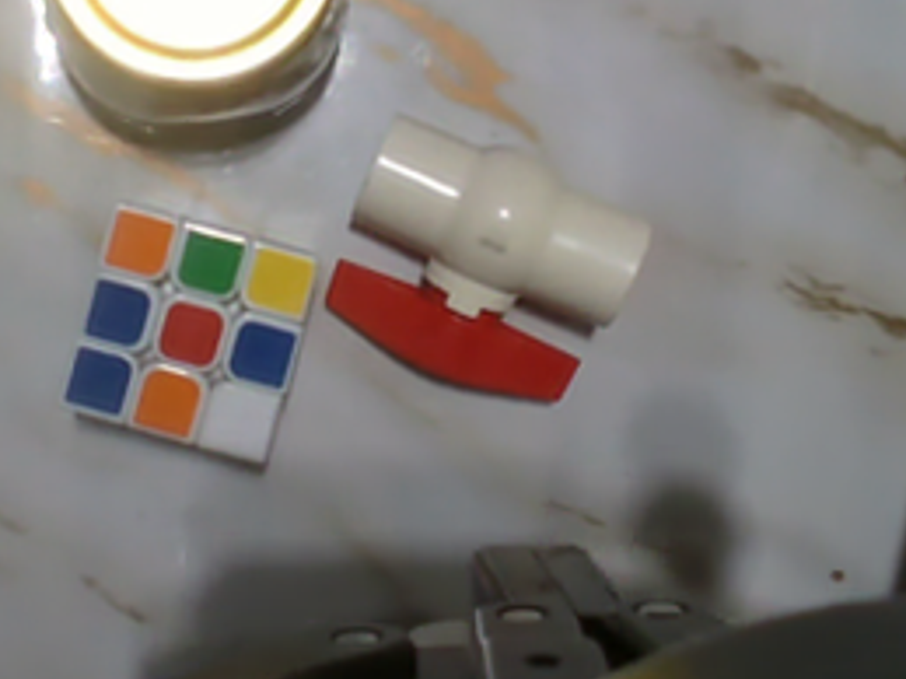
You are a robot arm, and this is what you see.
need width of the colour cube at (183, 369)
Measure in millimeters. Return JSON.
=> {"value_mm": 54}
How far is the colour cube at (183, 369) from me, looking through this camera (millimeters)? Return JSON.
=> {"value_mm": 399}
